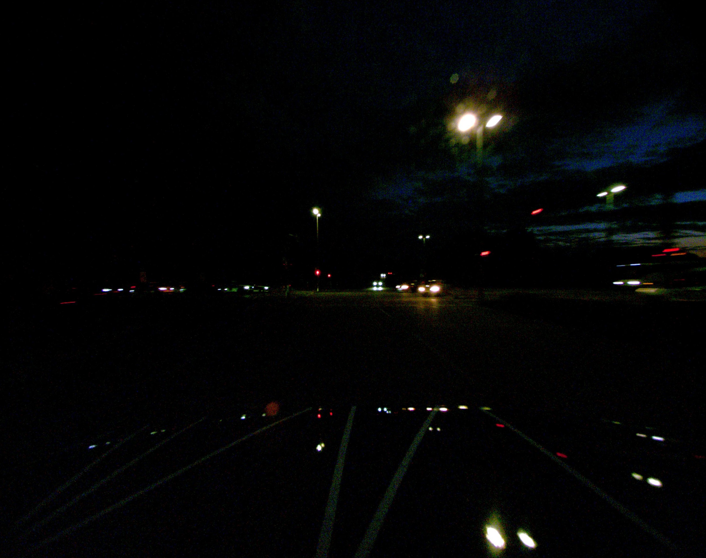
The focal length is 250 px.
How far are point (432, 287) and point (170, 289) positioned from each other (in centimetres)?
2752

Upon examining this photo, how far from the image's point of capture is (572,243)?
109 ft

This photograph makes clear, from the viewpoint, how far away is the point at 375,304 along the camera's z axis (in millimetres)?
16272

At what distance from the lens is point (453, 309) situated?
12.9m

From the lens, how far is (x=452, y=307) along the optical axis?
13.7m

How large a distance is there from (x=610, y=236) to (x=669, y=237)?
47.0 feet

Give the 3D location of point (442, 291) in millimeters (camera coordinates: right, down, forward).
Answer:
(7887, 909, 22260)

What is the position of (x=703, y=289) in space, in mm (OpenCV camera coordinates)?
(11986, 269, 8503)

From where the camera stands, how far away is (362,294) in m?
27.4

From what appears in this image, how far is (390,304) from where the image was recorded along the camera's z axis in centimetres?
1621

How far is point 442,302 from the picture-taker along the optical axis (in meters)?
16.6

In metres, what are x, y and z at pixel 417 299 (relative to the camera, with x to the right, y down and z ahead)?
(5.15, 1.41, 20.26)

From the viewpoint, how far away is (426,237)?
50573mm

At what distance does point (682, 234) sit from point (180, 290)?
44.6m

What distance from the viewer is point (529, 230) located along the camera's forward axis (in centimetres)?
5224
